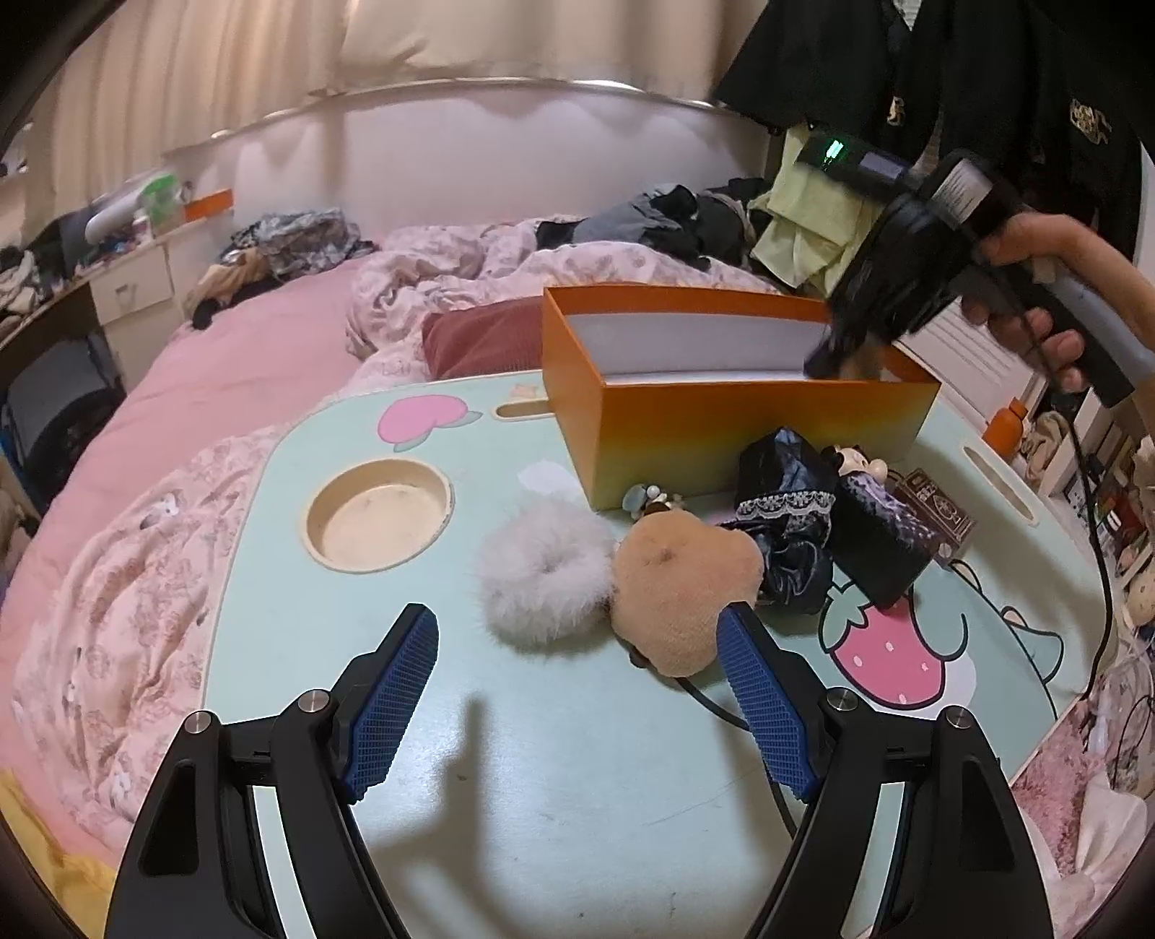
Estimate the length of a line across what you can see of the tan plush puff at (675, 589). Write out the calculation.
Physical size ≈ 5.1 cm
Endpoints: (635, 646), (719, 528)
Size in pixels = √((719 − 635)² + (646 − 528)²) = 145 px
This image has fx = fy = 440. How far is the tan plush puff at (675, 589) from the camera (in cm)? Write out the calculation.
Depth = focal length × physical size / size in pixels = 440 × 5.1 / 145 = 15.5 cm
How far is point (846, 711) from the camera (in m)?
0.066
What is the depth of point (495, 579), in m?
0.151
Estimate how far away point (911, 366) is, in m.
0.230
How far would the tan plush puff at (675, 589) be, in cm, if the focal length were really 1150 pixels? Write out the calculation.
Depth = focal length × physical size / size in pixels = 1150 × 5.1 / 145 = 40.4 cm
